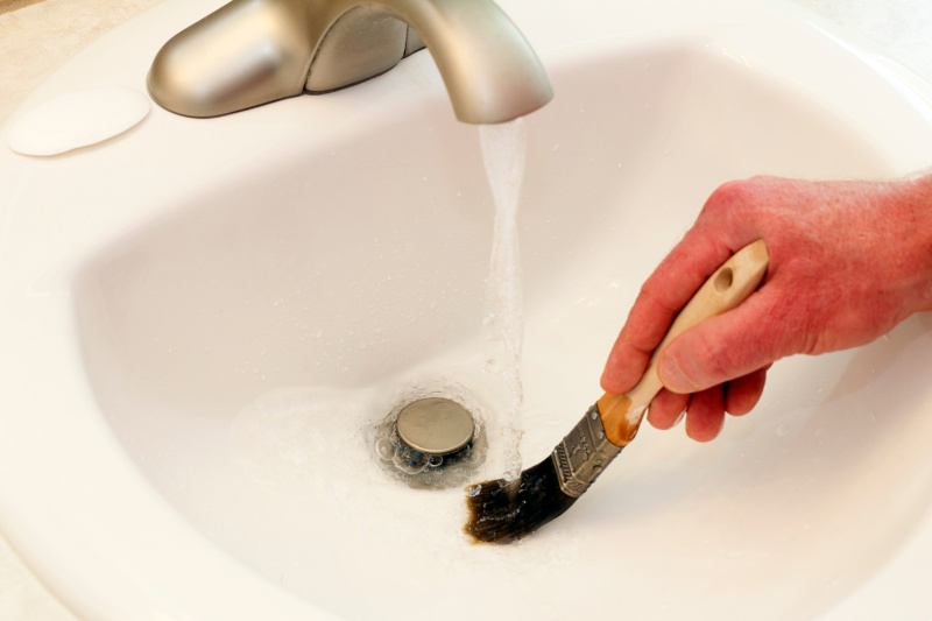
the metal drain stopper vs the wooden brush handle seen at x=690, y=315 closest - The wooden brush handle.
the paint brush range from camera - 0.665 meters.
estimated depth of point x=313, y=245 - 0.708 meters.
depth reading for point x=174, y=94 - 0.686 meters.
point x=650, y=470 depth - 0.701 meters.
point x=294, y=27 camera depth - 0.672 meters.
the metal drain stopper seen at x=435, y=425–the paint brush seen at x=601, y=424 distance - 0.107 meters.
